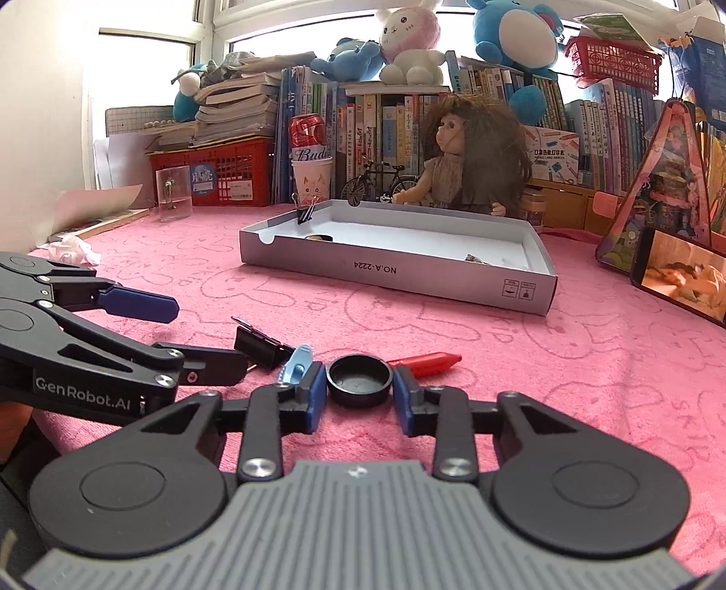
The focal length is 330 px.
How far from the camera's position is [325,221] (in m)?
0.512

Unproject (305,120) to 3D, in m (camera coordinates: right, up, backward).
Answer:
(-0.096, 0.308, -0.559)

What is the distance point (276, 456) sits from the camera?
2.39 inches

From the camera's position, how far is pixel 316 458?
0.434 feet

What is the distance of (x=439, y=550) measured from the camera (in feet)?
0.120

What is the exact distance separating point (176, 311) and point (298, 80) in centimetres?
58.3

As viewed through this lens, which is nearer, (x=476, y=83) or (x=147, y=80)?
(x=476, y=83)

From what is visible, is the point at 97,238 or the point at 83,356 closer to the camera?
the point at 83,356

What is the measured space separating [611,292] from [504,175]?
0.239m

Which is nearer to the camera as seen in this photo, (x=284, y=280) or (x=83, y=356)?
(x=83, y=356)

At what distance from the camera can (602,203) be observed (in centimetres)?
38.3

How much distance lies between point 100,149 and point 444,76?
81.7 cm

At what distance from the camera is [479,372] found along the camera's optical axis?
0.189 metres

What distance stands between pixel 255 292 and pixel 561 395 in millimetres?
245

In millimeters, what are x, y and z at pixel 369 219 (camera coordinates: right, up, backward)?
(16, 106, -514)

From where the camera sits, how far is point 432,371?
7.28 inches

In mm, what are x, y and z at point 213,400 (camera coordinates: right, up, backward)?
(-39, -30, -82)

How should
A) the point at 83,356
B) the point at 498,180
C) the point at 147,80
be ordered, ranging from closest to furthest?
the point at 83,356
the point at 498,180
the point at 147,80

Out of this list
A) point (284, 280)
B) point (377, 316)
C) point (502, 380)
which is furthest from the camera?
point (284, 280)

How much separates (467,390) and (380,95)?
61.2cm

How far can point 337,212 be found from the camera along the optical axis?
52.8cm

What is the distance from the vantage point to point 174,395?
9.7cm

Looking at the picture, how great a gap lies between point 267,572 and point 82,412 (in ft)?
0.285
